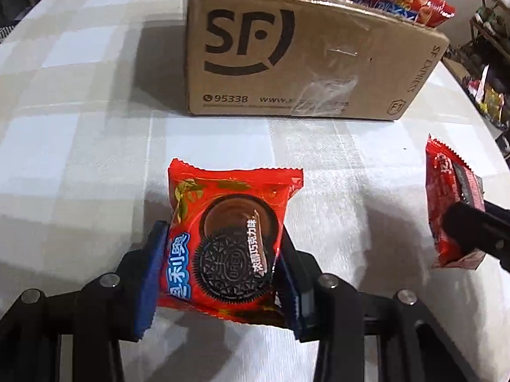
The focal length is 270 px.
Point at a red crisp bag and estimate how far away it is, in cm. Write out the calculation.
Location: (228, 216)
Opposite edges: (168, 237), (279, 246)
Apparent size = √((279 − 168)² + (246 − 237)²) = 111 px
Physical size ≈ 4.1 cm
Distance = focal length × physical size / apparent size = 270 × 4.1 / 111 = 10.0 cm
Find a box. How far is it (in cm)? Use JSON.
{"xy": [262, 52], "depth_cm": 17.0}
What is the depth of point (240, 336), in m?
0.135
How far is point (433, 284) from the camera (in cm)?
15.2
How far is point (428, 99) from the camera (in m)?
0.284
